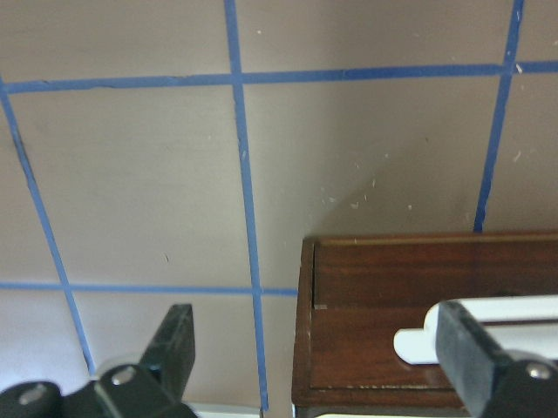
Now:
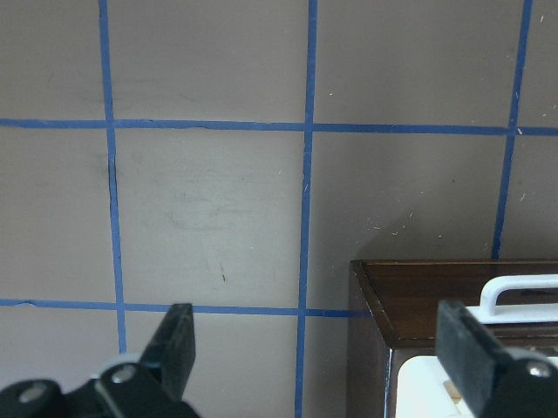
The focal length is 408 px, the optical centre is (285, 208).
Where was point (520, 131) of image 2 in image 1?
[519, 67]
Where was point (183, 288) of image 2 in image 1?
[125, 267]
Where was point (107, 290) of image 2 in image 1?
[49, 271]
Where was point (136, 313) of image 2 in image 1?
[83, 292]
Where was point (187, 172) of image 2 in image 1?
[103, 143]
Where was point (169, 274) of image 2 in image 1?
[107, 254]
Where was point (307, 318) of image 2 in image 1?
[263, 297]
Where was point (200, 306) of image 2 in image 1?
[146, 284]
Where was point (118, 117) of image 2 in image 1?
[8, 81]
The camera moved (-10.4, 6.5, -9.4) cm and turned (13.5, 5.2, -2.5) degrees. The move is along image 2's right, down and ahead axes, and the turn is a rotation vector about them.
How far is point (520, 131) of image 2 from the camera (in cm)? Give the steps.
In image 1: (519, 67)
Lens distortion: small
With the camera's turn undone = (519, 67) rotated by (-13.5, -5.2, 2.5) degrees = (466, 181)
Parallax in x = 466 − 520 = -54 px
Pixels from centre = 466 − 285 = 181 px
Depth = (focal length × move right − pixels from centre × move ahead) / parallax = (408 × (-10.4) − 181 × (-9.4)) / (-54) = (-4243.2 − (-1701.4)) / (-54) = -2541.8 / (-54) = 47.1 cm
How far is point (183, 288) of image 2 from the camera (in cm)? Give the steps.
In image 1: (125, 267)
Lens distortion: small
With the camera's turn undone = (125, 267) rotated by (-13.5, -5.2, 2.5) degrees = (63, 367)
Parallax in x = 63 − 183 = -120 px
Pixels from centre = 63 − 285 = -222 px
Depth = (focal length × move right − pixels from centre × move ahead) / parallax = (408 × (-10.4) − (-222) × (-9.4)) / (-120) = (-4243.2 − 2086.8) / (-120) = -6330 / (-120) = 52.8 cm
